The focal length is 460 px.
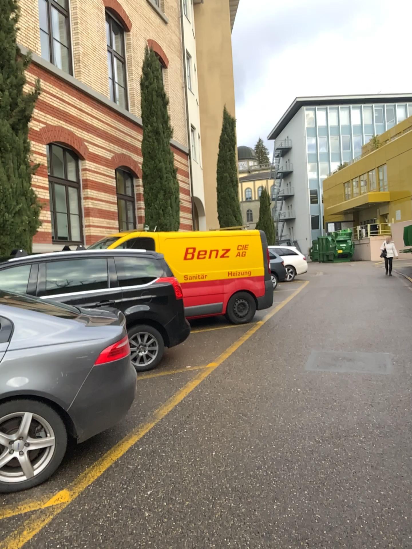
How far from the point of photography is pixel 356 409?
13.3 feet

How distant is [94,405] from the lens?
133 inches

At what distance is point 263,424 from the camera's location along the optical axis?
152 inches

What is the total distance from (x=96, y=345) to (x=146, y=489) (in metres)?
1.05

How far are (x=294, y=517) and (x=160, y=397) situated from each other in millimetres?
2222

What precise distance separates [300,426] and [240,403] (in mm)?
701

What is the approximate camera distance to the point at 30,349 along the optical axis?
3.13 meters

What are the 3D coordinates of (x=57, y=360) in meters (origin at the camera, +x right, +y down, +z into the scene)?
(-1.03, 0.64, 3.20)

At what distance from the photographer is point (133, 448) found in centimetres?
352

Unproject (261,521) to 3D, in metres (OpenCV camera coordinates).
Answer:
(0.32, 1.42, 2.58)

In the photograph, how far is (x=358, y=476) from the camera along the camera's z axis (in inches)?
119

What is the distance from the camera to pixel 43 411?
3.18m

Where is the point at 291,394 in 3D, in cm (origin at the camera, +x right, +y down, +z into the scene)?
(83, 121, 442)

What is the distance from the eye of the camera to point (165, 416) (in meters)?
4.12

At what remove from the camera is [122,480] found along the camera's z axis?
3.07m

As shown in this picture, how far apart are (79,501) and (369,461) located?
6.45ft
